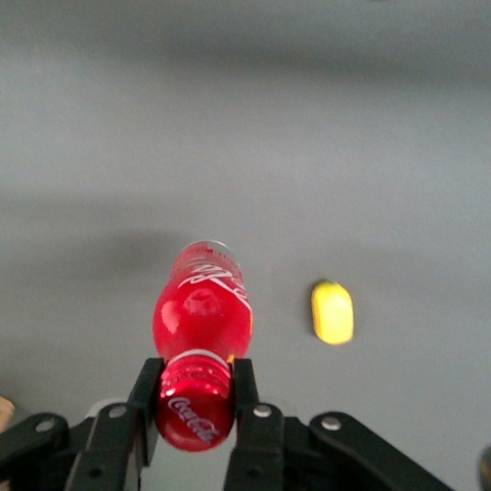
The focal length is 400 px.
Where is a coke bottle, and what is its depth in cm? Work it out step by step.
Pixel: (204, 314)
Opposite edges: (155, 346), (248, 346)
Apparent span = 248 − 155 = 93 px
Physical span ≈ 4.1 cm
Depth = focal length × physical span / apparent span = 400 × 4.1 / 93 = 17.6 cm
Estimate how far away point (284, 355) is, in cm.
54.7
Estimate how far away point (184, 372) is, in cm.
12.6
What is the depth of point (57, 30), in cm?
43.0
